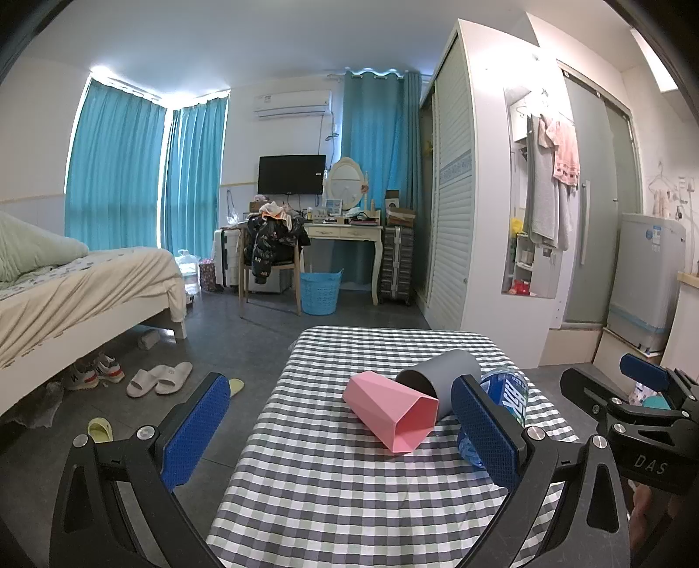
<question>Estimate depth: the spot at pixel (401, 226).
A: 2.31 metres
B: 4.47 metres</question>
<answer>A</answer>
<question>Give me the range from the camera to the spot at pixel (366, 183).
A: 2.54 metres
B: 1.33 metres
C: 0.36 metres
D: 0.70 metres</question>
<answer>A</answer>
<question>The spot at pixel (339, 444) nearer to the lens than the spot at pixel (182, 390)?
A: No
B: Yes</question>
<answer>B</answer>
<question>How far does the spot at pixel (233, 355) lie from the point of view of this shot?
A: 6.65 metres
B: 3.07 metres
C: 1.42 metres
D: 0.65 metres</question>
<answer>C</answer>
